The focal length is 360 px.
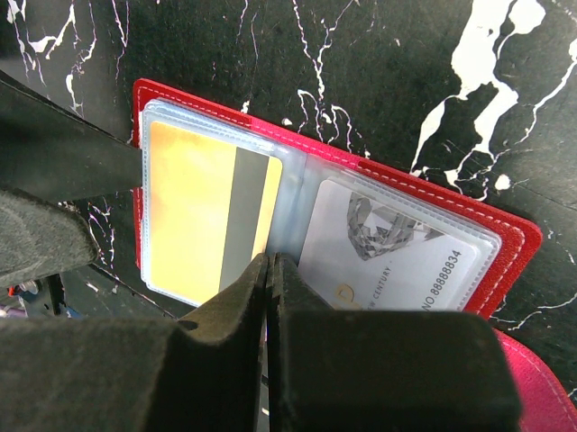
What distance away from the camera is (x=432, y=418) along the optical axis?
0.029 meters

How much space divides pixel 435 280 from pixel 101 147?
0.452ft

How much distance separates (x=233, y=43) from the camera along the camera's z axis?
0.125 m

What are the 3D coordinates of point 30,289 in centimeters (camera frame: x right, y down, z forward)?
(-20.6, 5.6, 27.9)

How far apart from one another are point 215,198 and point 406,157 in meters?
0.075

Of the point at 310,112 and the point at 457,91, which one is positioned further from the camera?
the point at 310,112

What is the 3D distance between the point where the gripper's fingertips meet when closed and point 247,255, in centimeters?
1.0

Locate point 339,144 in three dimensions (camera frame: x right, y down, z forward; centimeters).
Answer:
(1.7, -2.6, 12.2)

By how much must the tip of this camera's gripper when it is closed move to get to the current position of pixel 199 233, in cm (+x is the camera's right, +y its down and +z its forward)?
(-3.1, -1.1, 0.5)

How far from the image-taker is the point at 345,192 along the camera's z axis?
0.398 feet

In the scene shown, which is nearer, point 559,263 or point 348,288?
point 559,263

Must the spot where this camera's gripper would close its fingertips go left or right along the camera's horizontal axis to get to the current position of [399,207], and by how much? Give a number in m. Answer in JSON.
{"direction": "right", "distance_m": 0.044}

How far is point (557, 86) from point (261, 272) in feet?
0.321

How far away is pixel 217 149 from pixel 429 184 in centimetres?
7.6

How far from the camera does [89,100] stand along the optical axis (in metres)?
0.171

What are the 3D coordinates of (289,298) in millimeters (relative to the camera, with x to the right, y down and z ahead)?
(0, 20, 92)

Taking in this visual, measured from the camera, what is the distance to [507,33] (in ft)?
0.292

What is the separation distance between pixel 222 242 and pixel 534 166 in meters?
0.114

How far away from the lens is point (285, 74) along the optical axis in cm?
12.0

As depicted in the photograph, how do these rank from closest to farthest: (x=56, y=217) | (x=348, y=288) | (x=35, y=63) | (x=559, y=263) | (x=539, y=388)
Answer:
(x=539, y=388) → (x=56, y=217) → (x=559, y=263) → (x=348, y=288) → (x=35, y=63)

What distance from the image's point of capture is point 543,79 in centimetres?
8.9

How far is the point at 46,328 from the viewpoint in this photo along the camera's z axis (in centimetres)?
3.2

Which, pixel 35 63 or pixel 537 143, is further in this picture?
pixel 35 63

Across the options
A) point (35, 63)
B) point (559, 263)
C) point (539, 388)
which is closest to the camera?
point (539, 388)

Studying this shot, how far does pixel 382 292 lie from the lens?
129 millimetres

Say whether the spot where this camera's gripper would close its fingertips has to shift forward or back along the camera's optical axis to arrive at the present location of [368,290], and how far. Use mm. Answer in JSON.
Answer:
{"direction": "back", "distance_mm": 18}

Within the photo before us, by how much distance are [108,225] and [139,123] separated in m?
0.076
